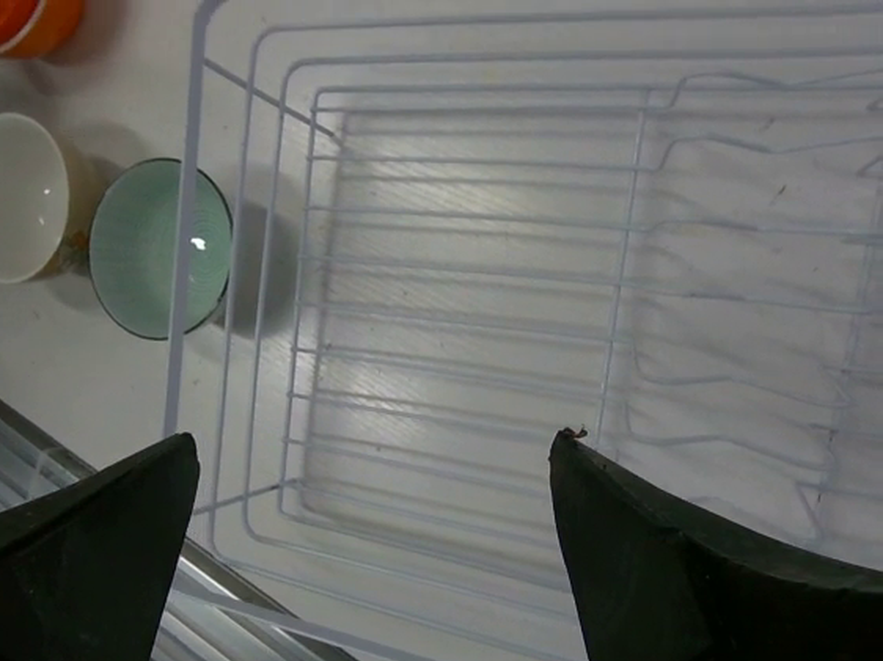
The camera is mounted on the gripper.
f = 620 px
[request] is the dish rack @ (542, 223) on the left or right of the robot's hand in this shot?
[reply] right
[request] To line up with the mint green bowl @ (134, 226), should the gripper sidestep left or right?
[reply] left
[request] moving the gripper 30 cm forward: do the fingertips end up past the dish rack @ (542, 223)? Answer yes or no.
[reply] yes
